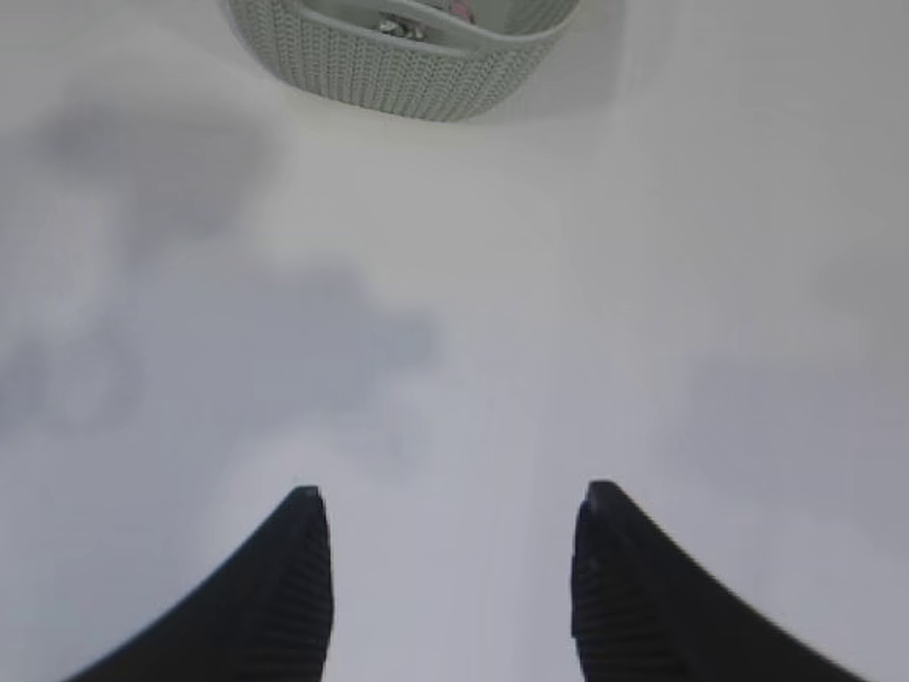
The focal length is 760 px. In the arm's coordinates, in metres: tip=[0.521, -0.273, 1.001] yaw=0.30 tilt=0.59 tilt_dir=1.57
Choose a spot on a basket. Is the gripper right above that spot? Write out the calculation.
Basket: pixel (409, 63)
Going straight down, the gripper lands at: (343, 470)
Error right in the picture: about 0.020 m
Error up in the picture: about 0.162 m
Picture right, in the arm's axes = (cos(yaw), sin(yaw)) = (cos(0.30), sin(0.30)) = (0.955, 0.296)
Picture up, in the arm's axes = (-sin(yaw), cos(yaw)) = (-0.296, 0.955)
Move = error right * picture right + error up * picture up = 0.020 * (0.955, 0.296) + 0.162 * (-0.296, 0.955) = (-0.029, 0.161) m
New position = tip + move = (0.521, -0.273) + (-0.029, 0.161) = (0.492, -0.112) m
Distance to move = sqrt((-0.029)^2 + 0.161^2) = 0.164 m
Lined up (within 0.02 m)? 0.164 >= 0.02, so no
